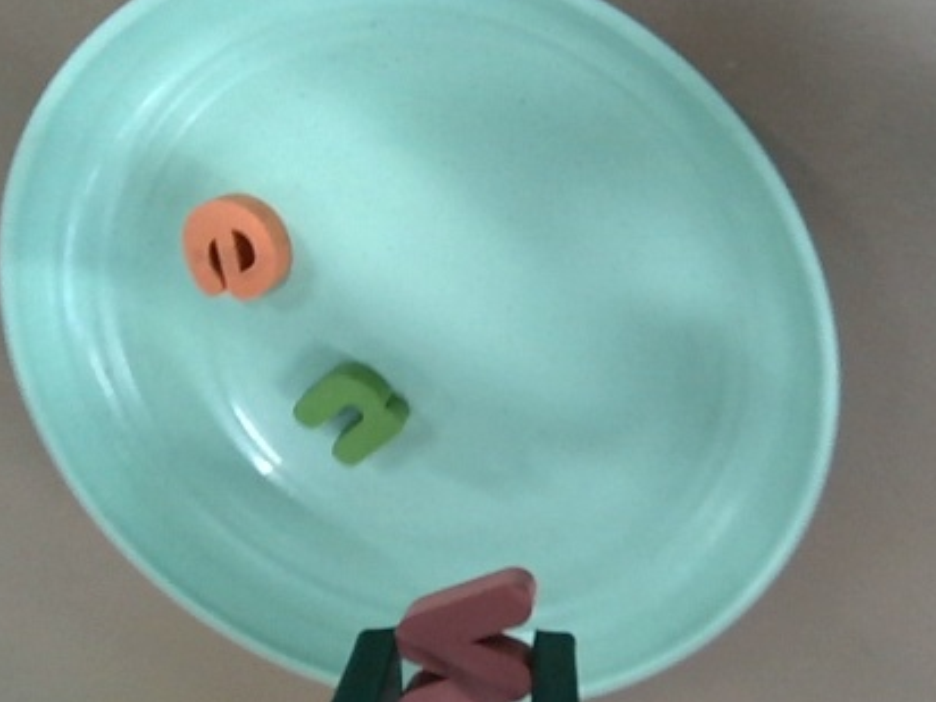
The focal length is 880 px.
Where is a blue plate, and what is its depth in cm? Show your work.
Location: (539, 223)
Edges: (0, 288), (832, 332)
Span in pixels = sqrt((832 - 0)^2 + (332 - 288)^2) = 833 px
Physical span ≈ 19.2 cm
Distance from the camera = focal length * physical span / span in pixels = 880 * 19.2 / 833 = 20.3 cm
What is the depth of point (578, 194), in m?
0.200
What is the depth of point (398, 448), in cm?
24.0
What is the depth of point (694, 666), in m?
0.260
